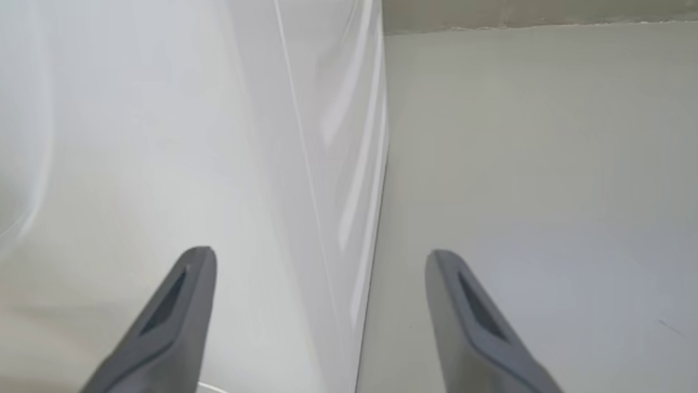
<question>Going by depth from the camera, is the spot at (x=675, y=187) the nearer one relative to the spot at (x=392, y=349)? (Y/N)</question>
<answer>N.</answer>
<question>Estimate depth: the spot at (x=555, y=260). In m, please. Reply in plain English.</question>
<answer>0.536 metres from the camera.</answer>
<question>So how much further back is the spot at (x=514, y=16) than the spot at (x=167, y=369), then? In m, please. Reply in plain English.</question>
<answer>Depth difference is 0.778 metres.</answer>
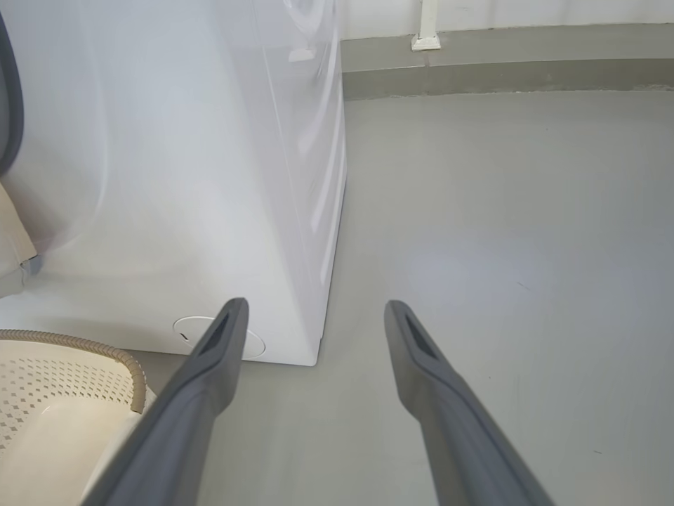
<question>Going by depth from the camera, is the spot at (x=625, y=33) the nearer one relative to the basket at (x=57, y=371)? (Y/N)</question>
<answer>N.</answer>
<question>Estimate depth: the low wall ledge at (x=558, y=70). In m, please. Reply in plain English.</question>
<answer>0.766 metres from the camera.</answer>
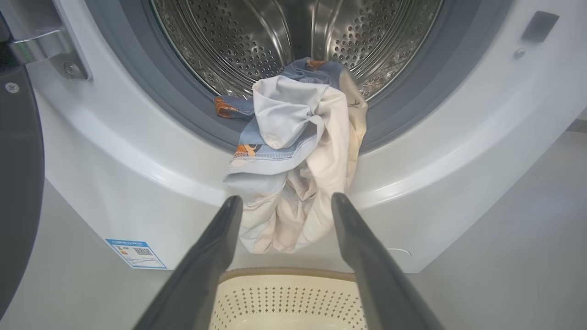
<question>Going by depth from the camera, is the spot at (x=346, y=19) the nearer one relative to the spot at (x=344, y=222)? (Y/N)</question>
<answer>N.</answer>
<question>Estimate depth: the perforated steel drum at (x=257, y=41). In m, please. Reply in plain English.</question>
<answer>0.500 metres from the camera.</answer>
